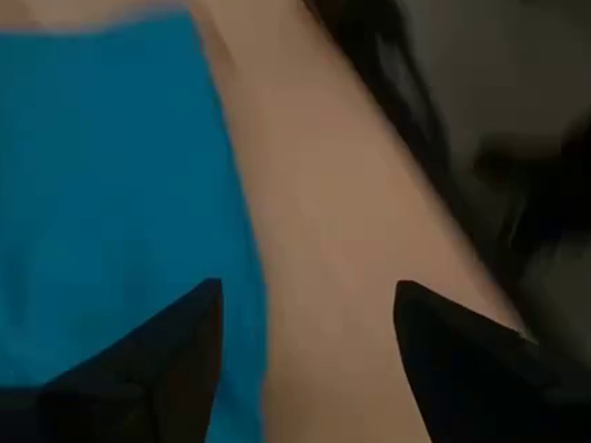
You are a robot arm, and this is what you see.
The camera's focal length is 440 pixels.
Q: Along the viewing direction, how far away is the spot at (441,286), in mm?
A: 225 mm
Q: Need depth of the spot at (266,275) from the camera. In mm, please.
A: 217 mm
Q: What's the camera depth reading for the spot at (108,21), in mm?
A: 261 mm
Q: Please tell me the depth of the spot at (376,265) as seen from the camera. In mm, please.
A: 225 mm
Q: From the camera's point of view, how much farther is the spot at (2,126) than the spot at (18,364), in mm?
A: 39 mm
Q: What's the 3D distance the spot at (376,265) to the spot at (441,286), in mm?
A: 34 mm
